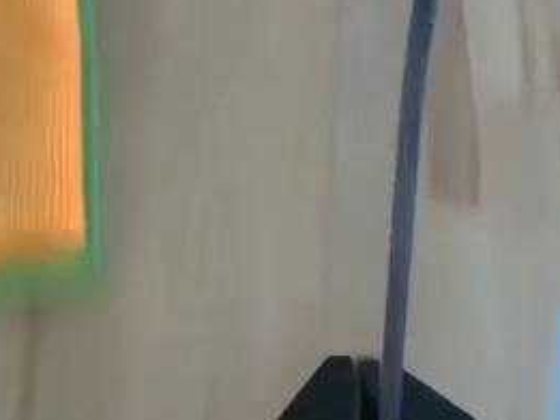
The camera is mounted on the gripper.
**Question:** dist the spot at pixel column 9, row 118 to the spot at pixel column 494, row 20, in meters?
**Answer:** 0.214 meters.

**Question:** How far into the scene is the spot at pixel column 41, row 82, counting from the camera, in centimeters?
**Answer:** 23.0 centimeters.

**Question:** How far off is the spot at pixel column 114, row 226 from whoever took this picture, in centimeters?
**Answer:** 24.6 centimeters.

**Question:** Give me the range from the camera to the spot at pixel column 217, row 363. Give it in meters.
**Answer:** 0.233 meters.

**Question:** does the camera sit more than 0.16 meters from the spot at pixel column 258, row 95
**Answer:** Yes.

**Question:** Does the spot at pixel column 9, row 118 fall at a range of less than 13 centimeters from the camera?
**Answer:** No.

